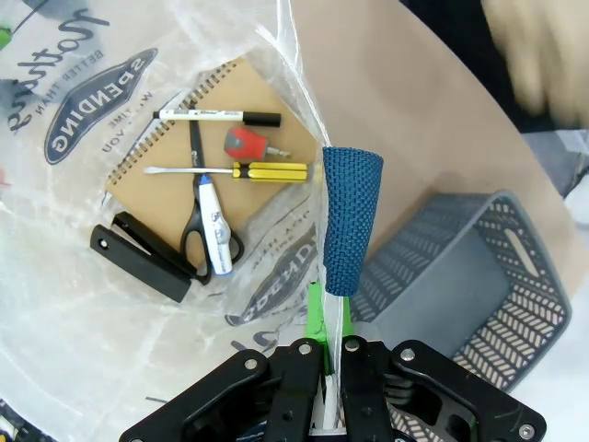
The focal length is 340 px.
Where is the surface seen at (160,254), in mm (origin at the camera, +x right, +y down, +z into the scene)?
(-85, 16, 213)

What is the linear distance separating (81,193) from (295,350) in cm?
20.6

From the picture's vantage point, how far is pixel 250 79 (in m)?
0.204

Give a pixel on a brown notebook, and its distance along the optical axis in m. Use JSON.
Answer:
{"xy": [151, 149], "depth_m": 0.207}

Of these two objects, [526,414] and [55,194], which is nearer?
[526,414]

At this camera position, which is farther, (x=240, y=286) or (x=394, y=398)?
(x=240, y=286)

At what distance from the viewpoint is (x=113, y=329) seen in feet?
0.794

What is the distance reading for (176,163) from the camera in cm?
20.9

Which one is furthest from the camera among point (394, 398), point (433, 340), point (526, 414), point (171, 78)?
point (433, 340)

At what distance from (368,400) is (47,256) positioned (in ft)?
0.872

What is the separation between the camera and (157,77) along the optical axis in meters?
0.205

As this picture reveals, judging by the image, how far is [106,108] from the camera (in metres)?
0.208

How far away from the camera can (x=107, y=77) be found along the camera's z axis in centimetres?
20.4

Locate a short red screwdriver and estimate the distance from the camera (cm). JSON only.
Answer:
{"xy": [248, 144], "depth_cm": 20.2}

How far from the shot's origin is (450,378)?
8.1cm

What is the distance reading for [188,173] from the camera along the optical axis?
21.0 centimetres

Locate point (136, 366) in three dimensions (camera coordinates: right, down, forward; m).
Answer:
(-0.127, 0.113, 0.247)

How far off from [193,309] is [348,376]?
17.3 cm

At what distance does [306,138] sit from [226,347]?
165 mm

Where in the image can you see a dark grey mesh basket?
(479, 277)
